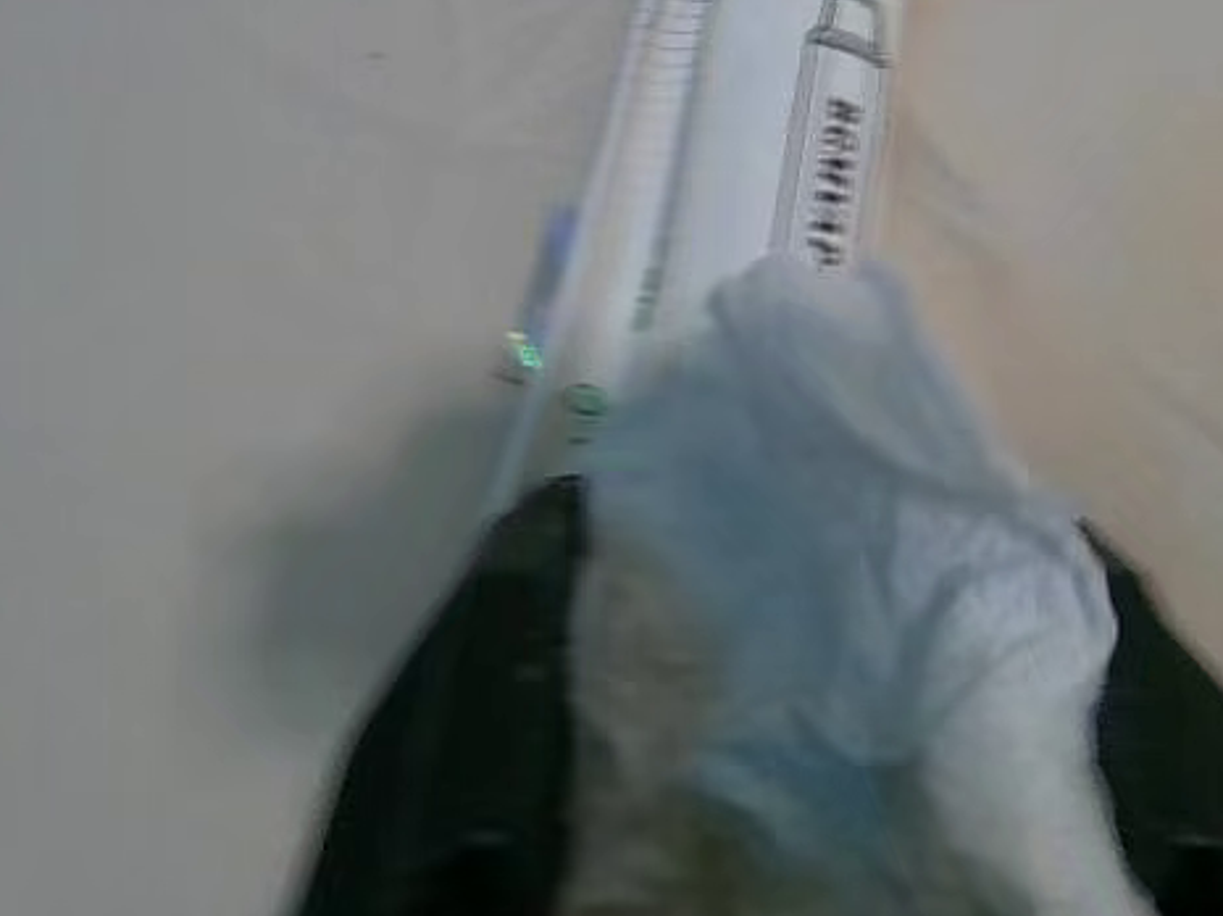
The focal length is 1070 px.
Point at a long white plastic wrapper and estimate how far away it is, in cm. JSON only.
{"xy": [740, 148], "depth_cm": 12.3}
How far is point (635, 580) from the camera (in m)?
0.082
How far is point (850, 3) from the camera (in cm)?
13.1
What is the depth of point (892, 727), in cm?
6.8
